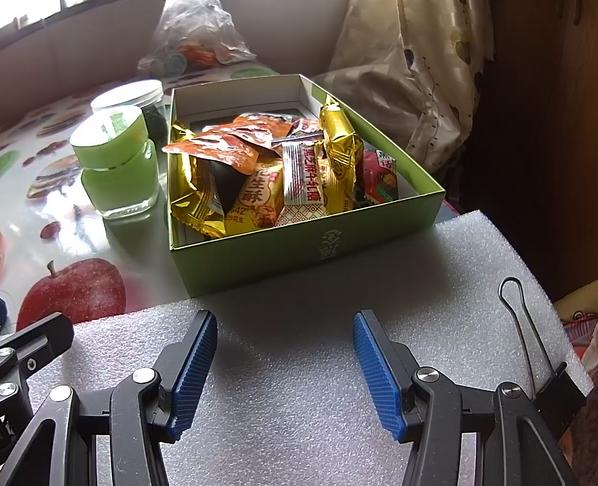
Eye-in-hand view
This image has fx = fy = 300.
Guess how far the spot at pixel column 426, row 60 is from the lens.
Looks like 484 millimetres.
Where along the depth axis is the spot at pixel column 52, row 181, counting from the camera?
The camera is 214 millimetres from the spot at pixel column 52, row 181.
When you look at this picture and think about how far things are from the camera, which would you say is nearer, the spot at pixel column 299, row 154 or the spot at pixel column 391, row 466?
I'd say the spot at pixel column 391, row 466.
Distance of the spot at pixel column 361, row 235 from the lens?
The camera is 151 millimetres from the spot at pixel column 361, row 235.
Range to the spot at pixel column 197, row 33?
Around 419 millimetres.
